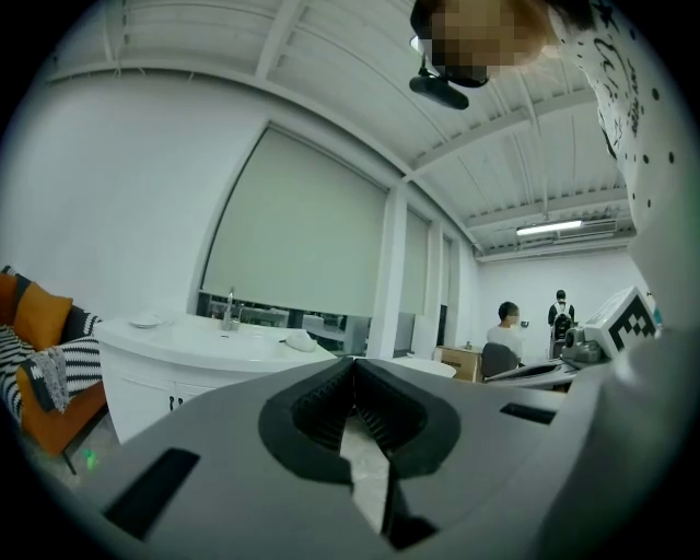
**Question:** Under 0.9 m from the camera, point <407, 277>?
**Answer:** Nope

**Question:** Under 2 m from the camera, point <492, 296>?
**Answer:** Nope

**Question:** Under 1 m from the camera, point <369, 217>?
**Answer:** Nope

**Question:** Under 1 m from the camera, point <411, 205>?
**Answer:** Nope

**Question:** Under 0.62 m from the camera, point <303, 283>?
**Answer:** Nope

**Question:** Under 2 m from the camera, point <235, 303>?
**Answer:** Yep

